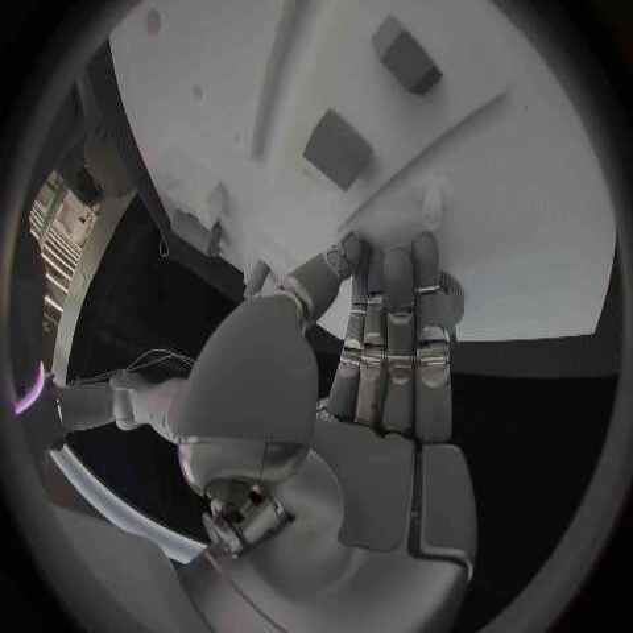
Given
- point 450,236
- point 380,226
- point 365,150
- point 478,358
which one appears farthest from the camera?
point 478,358

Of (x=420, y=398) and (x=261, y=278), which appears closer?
(x=420, y=398)

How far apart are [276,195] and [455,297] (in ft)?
0.456

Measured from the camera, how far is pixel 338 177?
6.0 centimetres

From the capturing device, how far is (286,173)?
3.55 inches

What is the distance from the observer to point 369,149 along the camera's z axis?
61 mm

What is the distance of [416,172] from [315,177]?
5.1 cm

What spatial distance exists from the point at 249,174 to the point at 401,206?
103mm

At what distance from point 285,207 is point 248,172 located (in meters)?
0.035

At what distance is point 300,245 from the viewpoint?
6.13 inches

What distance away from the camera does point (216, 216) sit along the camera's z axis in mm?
153

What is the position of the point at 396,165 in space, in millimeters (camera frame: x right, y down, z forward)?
(33, -52, 62)

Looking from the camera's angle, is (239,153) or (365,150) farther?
(239,153)

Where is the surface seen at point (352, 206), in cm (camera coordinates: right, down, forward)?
(1.9, -5.0, 9.2)

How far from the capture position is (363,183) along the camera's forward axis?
77mm

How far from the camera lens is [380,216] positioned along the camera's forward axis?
9.8 cm

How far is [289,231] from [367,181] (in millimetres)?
85

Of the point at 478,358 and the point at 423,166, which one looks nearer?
the point at 423,166

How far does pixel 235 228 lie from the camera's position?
0.588ft

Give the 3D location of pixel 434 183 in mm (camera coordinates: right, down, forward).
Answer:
(55, -51, 65)

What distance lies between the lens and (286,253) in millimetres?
172

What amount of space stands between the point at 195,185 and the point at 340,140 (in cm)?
13.3

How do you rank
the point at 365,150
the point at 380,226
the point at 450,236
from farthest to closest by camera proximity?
the point at 380,226
the point at 450,236
the point at 365,150
